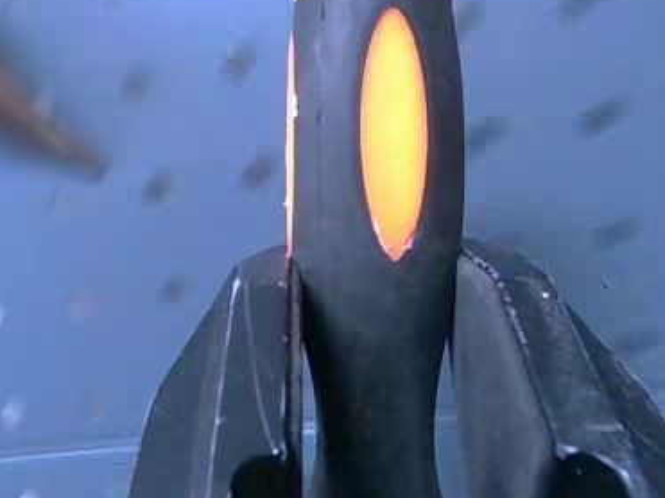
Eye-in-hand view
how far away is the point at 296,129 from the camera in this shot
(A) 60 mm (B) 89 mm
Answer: B
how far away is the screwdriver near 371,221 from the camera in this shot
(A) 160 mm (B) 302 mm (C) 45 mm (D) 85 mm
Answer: D
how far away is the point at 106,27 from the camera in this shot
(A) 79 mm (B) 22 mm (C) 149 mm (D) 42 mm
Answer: C
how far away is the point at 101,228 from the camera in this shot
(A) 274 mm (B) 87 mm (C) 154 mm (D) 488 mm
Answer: C
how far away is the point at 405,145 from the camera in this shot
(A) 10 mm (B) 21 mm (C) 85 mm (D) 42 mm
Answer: C
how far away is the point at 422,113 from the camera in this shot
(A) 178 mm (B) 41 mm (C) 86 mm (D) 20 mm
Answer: C
